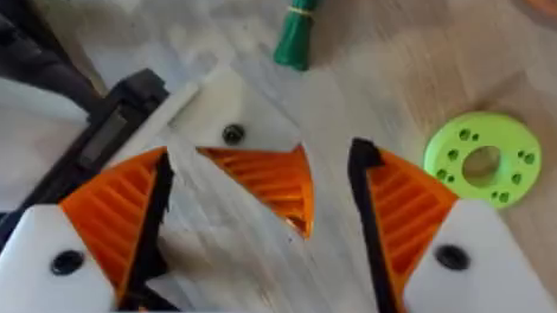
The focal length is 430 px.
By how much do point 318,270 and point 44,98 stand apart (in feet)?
1.076

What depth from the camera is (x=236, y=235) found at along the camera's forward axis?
0.427 metres

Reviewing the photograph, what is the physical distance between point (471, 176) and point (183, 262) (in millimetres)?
285

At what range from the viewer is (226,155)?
216 mm

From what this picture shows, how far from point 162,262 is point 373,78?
0.271m

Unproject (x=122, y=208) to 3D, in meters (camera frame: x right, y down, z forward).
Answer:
(-0.053, 0.018, 0.144)

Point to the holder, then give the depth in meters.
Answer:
[221,114], 0.208 meters

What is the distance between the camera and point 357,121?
1.294 ft

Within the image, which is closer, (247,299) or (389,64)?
(389,64)

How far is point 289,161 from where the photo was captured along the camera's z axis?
222 mm

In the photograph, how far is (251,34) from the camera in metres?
0.374

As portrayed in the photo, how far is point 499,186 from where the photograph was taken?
386 mm

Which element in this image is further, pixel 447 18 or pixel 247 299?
pixel 247 299

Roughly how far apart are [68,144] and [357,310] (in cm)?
35.6

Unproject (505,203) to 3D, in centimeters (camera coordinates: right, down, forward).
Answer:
(19.5, 4.0, 38.9)

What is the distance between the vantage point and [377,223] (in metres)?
0.131

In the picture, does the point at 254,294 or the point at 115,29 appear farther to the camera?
the point at 254,294

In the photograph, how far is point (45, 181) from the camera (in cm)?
18.3
